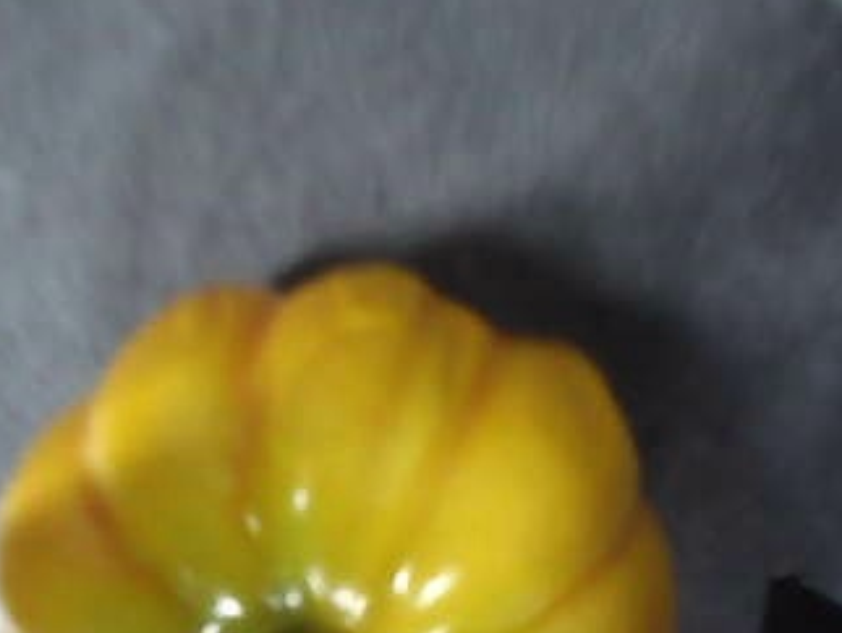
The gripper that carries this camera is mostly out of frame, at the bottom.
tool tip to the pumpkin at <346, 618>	0.6cm
